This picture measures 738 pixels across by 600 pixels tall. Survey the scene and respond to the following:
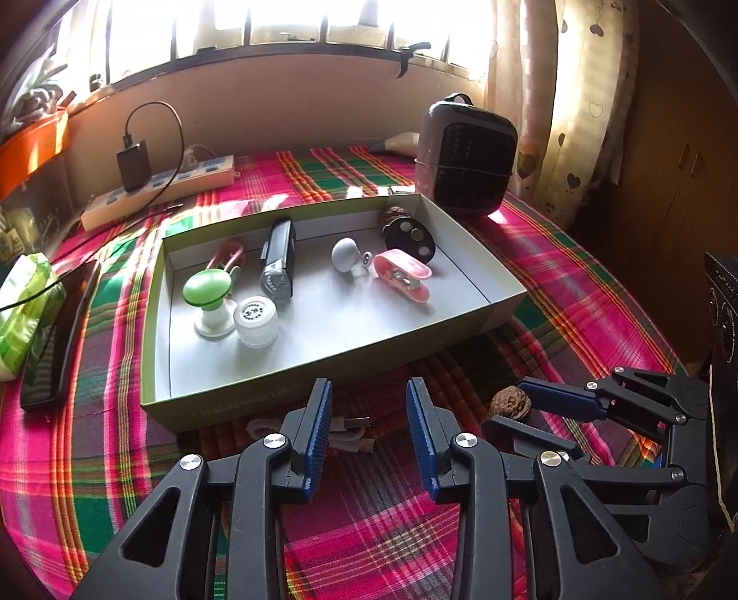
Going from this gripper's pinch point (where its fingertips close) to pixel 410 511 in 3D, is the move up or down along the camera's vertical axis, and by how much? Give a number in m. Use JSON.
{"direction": "down", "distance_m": 0.062}

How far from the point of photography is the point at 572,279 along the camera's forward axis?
26.8cm

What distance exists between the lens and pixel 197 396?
0.105 metres

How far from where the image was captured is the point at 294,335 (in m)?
0.176

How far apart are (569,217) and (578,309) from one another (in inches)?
29.79

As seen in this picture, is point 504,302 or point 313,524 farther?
point 504,302

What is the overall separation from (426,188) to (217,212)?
0.767ft

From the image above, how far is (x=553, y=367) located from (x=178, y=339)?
270mm

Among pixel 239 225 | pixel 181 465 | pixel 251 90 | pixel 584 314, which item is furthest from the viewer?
pixel 251 90

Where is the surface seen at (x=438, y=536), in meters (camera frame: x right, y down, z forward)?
(0.034, 0.109, 0.105)

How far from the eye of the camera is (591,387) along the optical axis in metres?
0.119

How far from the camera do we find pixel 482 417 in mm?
153

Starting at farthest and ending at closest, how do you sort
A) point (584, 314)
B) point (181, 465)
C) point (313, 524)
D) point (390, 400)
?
point (584, 314), point (390, 400), point (313, 524), point (181, 465)

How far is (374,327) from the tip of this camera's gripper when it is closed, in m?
0.064

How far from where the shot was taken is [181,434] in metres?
0.121

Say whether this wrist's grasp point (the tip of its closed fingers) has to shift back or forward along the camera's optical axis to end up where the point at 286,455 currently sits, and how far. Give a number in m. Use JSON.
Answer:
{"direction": "back", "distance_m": 0.057}

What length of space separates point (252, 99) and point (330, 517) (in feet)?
1.915

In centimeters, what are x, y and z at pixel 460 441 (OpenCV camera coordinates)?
(2.7, 3.9, 7.7)

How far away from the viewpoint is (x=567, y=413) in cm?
12.6

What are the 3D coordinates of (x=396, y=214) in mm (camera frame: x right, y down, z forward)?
(25, -89, 244)

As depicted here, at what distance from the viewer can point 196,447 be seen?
0.118 metres

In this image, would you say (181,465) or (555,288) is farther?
(555,288)

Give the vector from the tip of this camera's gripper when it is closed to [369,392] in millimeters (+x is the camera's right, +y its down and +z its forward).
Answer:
(1, 10, 27)

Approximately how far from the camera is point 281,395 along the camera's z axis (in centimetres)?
13.4

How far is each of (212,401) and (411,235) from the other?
18.8 cm

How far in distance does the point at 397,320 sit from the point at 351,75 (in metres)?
0.512

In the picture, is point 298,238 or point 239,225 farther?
point 298,238
